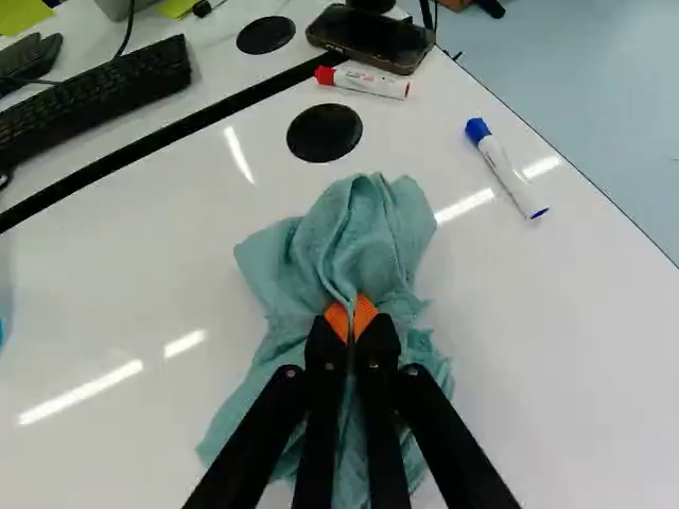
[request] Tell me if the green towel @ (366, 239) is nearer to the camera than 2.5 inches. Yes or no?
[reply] no
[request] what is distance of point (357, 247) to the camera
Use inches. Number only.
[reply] 5.6
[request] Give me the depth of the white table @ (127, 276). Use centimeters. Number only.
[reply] 25.5
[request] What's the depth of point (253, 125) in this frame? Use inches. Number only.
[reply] 12.3
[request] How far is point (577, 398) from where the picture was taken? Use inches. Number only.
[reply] 7.1
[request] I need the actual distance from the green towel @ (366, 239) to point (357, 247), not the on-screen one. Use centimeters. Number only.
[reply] 0.8
